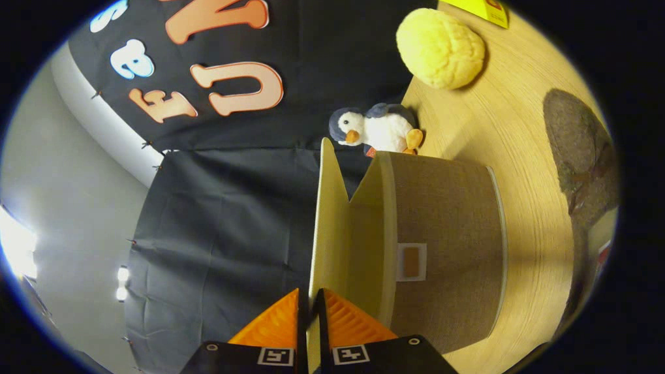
the small label holder seen at (412, 262)/the small plush penguin seen at (374, 128) closer to camera = the small label holder
the storage box seen at (446, 251) range from camera = 18 cm
farther from camera (the surface at (372, 348) vs the surface at (162, 209)) = the surface at (162, 209)
camera range to the surface at (218, 238) = 89 cm
viewer distance to the surface at (212, 200) = 99 cm
farther object (the surface at (198, 206) | the surface at (188, 253)) = the surface at (198, 206)
